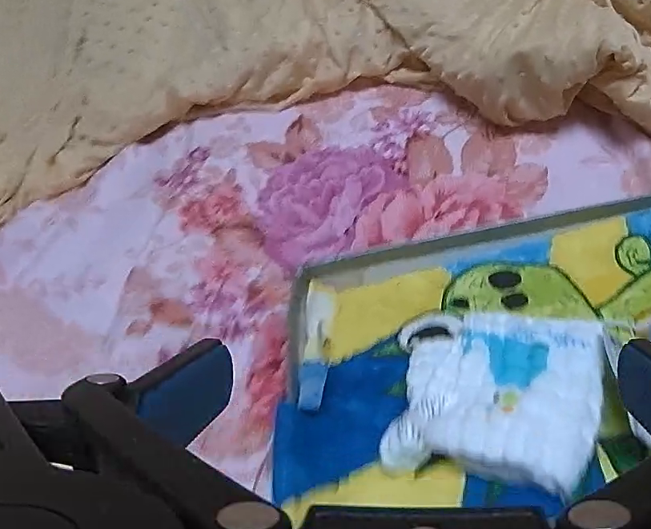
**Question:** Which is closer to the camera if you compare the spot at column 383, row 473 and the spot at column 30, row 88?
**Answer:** The spot at column 383, row 473

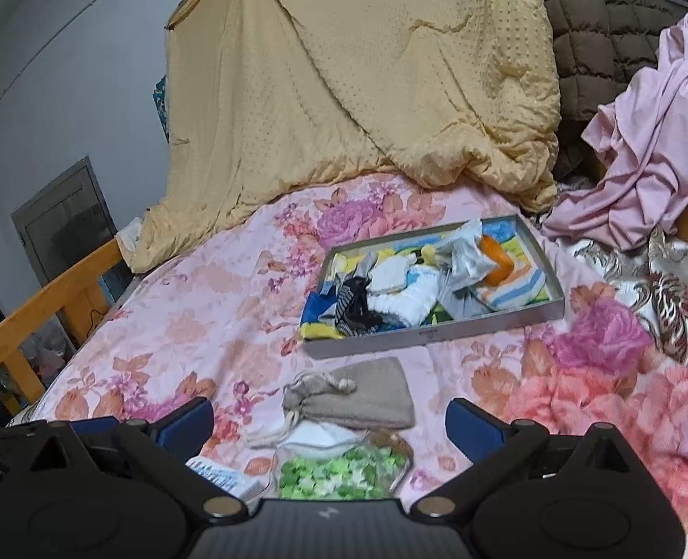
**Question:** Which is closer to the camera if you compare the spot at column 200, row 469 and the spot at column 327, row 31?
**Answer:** The spot at column 200, row 469

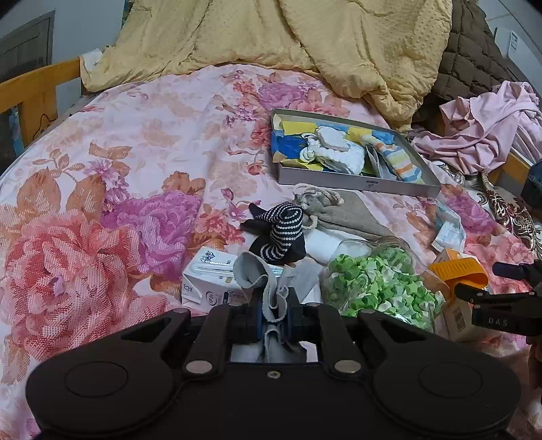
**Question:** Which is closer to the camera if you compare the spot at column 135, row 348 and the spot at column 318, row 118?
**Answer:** The spot at column 135, row 348

